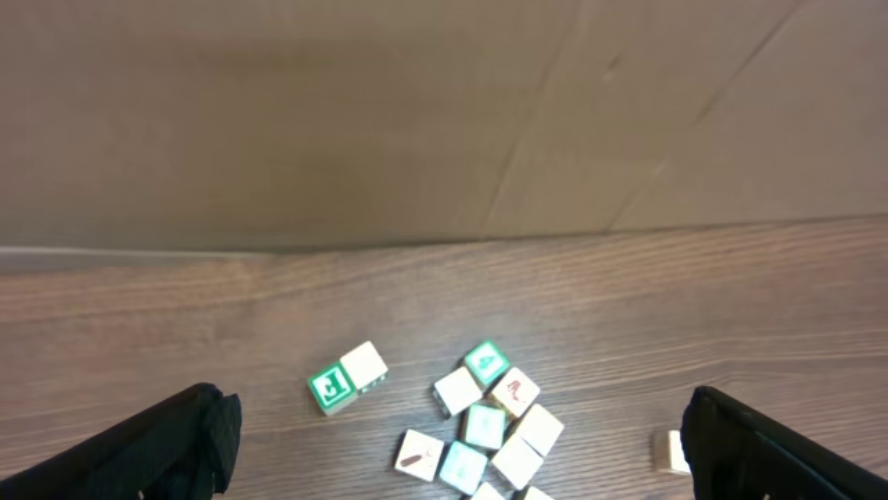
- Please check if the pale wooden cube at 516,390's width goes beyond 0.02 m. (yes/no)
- yes
